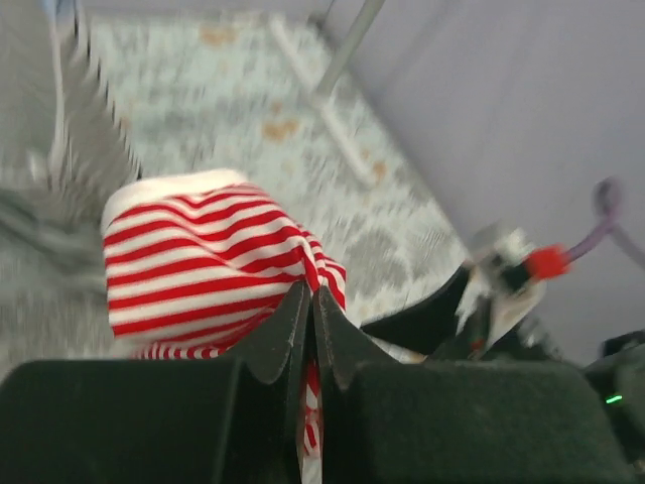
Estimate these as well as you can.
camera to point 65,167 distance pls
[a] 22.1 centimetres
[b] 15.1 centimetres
[a]
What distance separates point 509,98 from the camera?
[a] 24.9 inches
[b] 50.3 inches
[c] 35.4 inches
[a]
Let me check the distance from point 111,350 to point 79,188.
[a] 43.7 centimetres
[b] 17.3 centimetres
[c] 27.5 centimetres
[b]
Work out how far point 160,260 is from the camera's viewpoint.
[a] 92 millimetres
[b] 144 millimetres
[b]
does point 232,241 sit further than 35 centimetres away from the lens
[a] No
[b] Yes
[a]
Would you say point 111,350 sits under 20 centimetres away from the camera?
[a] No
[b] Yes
[a]
